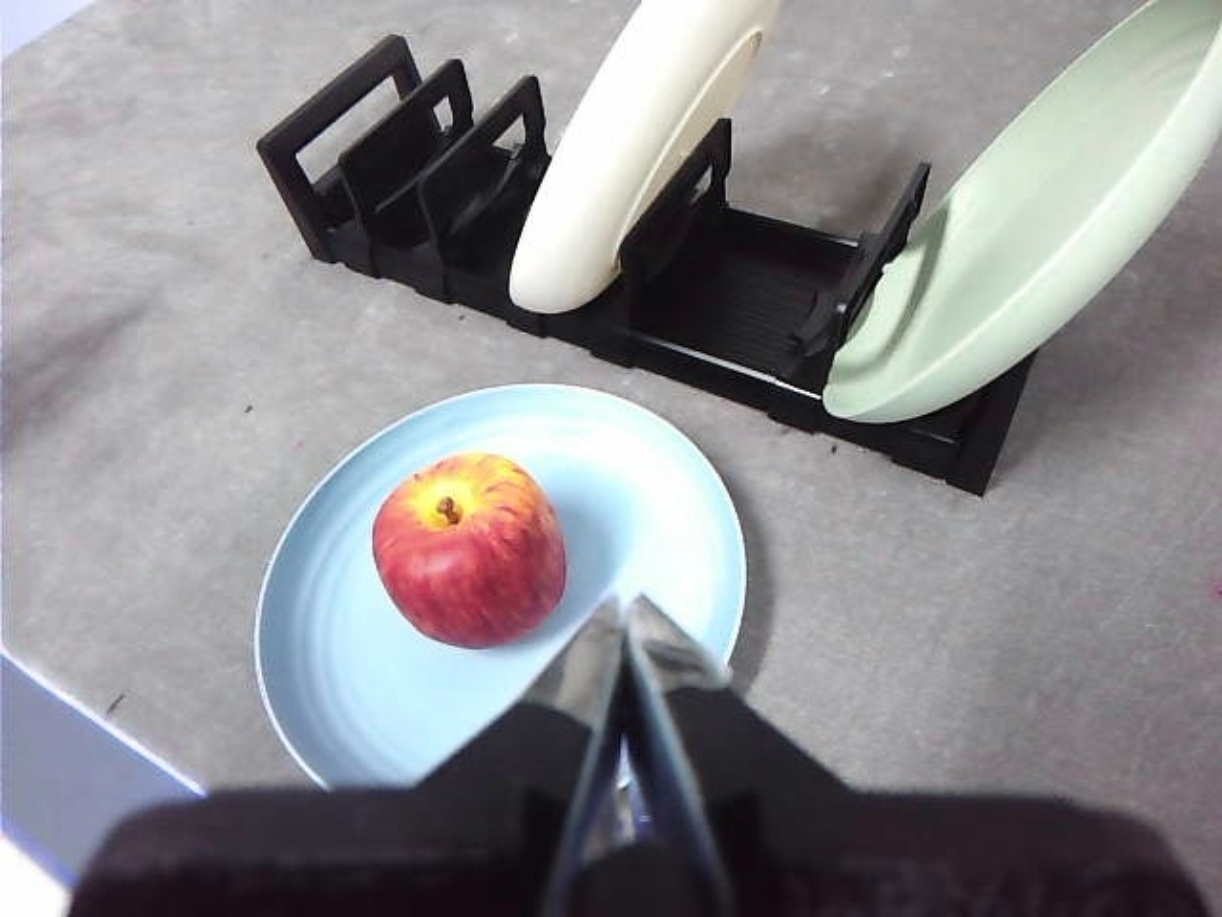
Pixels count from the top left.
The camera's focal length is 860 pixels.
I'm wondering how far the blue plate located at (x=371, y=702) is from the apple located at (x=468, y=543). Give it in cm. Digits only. 9.1
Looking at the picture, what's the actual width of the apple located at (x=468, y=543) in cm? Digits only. 6.5
